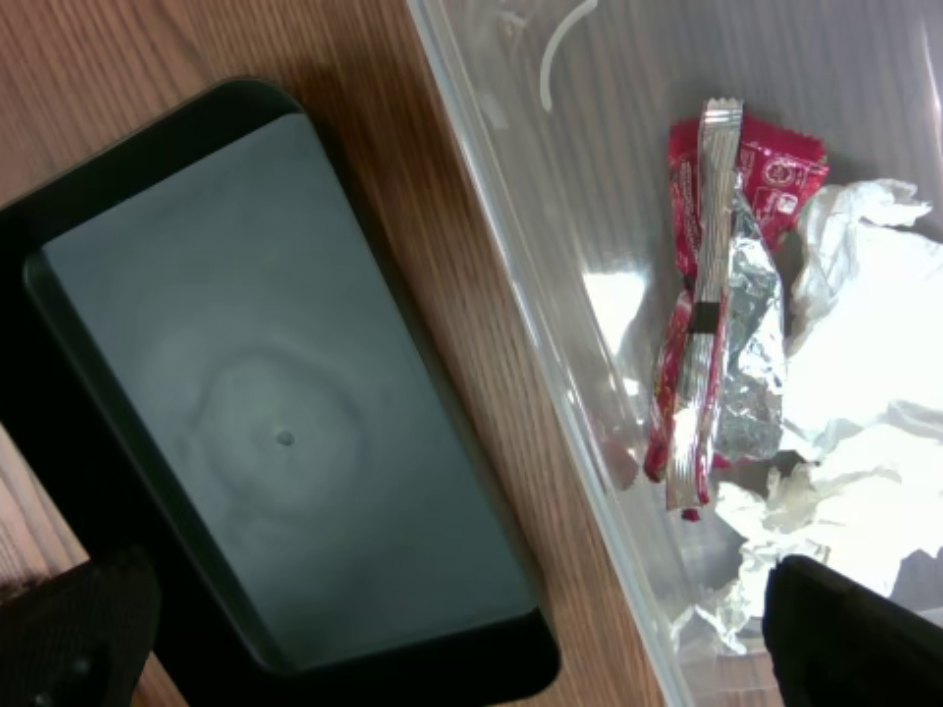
<question>How far should the end effector advance along its axis to be level with the black tray at column 44, row 376?</question>
<answer>about 7.4 inches</answer>
<question>For alignment with the black tray at column 44, row 376, what lateral step should the arm take?</question>
<answer>7.6 inches to the left</answer>
